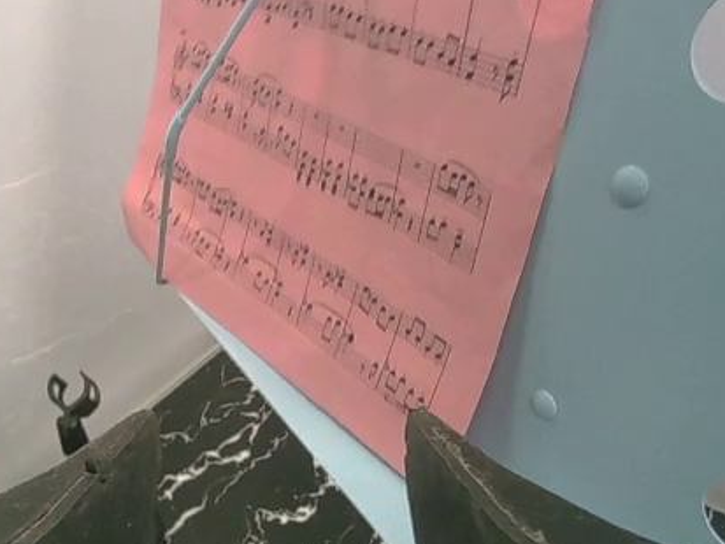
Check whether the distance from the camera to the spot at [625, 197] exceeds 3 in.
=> Yes
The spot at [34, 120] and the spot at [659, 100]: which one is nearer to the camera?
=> spot at [659, 100]
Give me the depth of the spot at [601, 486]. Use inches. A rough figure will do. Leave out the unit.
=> 7
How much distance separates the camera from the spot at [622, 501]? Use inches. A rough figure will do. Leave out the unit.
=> 7
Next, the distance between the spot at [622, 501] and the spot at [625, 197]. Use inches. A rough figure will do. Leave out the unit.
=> 3
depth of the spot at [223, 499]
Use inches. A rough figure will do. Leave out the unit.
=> 29
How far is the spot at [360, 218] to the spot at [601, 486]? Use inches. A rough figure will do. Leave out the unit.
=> 4
